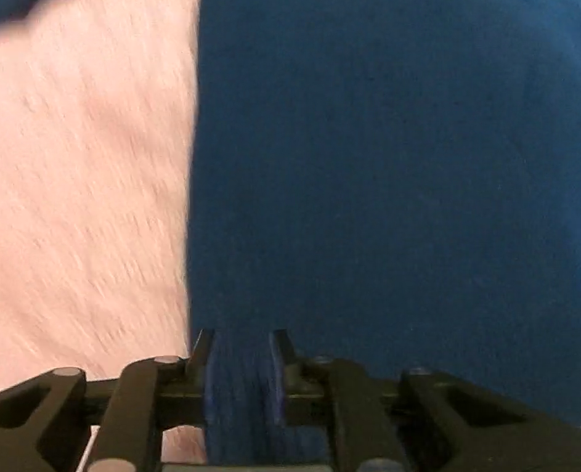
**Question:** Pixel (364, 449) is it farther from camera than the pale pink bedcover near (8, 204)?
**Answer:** nope

